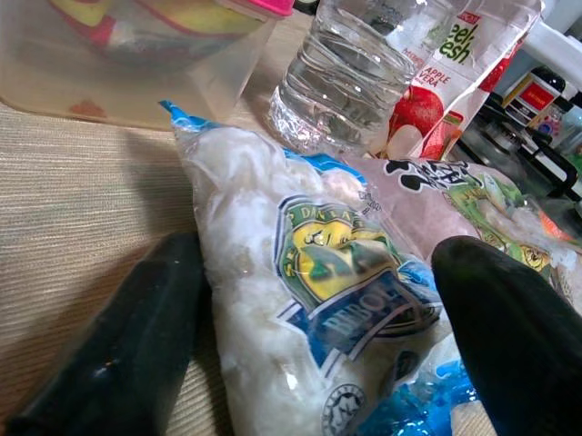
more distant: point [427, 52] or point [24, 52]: point [427, 52]
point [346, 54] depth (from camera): 17cm
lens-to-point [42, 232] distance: 9cm
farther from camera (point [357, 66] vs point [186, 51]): point [357, 66]
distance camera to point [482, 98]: 24cm
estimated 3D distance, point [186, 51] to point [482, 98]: 20cm
